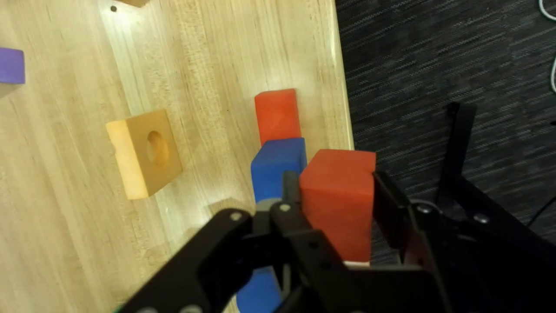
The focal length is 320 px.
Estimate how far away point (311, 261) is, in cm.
8.7
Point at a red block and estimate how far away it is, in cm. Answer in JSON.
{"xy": [339, 204], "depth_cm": 15.9}
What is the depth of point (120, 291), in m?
0.427
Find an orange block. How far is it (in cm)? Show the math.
Pixel: (141, 151)
Edges: (135, 116), (157, 191)
Span in pixels = √((157 − 135)² + (191 − 116)²) = 78 px
Actual span ≈ 7.4 cm
Depth = focal length × actual span / span in pixels = 320 × 7.4 / 78 = 30.4 cm
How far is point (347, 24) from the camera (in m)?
1.224
